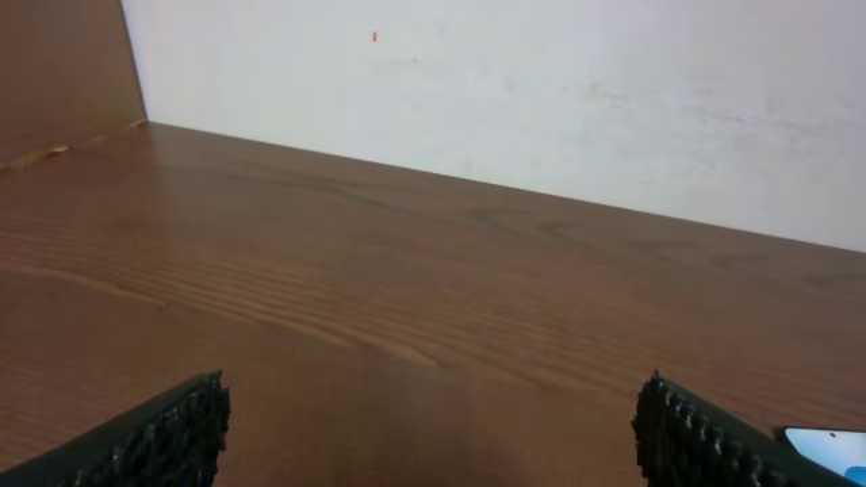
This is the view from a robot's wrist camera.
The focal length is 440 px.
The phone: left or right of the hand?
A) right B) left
A
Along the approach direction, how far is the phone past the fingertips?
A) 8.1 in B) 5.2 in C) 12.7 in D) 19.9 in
B
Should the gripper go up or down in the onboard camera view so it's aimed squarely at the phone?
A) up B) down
B
